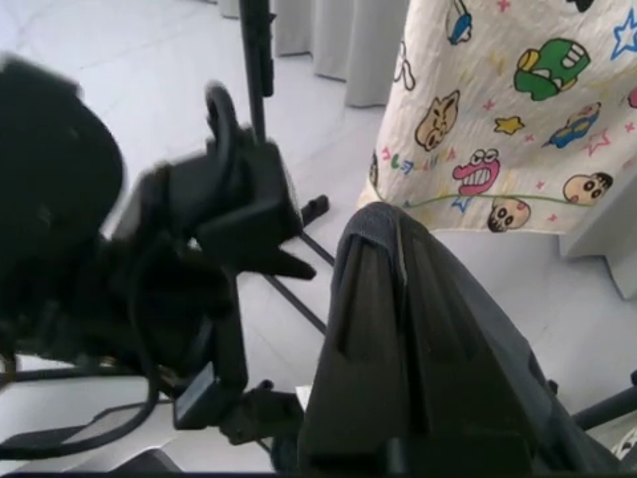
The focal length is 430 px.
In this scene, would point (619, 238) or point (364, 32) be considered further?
point (364, 32)

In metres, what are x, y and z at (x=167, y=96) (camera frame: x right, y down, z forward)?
(-0.484, -0.463, 1.433)

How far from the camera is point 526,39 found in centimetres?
27.6

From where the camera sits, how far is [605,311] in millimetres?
1045

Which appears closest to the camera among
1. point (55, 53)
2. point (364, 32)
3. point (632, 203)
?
point (632, 203)

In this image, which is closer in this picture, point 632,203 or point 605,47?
point 605,47

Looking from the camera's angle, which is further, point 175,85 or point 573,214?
point 175,85

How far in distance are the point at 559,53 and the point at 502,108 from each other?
53 mm

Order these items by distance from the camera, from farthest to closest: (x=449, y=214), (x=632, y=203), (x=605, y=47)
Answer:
(x=632, y=203)
(x=449, y=214)
(x=605, y=47)

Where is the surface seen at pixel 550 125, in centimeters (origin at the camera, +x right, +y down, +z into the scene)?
(19.3, -9.5, 34.1)

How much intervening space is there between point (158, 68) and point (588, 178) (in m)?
1.471

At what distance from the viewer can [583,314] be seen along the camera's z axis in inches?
40.93

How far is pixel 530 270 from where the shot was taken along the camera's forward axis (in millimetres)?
1110

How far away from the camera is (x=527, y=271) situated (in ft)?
3.633

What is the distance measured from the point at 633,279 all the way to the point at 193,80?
1457 mm

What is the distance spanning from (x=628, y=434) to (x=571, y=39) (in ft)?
1.458

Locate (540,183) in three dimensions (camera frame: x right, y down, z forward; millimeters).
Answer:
(218, -54, 404)

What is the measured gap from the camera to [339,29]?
137.5cm

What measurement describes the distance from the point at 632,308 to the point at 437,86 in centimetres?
110.7

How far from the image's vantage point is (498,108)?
32.0cm

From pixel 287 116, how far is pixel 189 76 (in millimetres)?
383

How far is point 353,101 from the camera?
1442 millimetres

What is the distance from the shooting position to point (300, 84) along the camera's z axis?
4.971ft
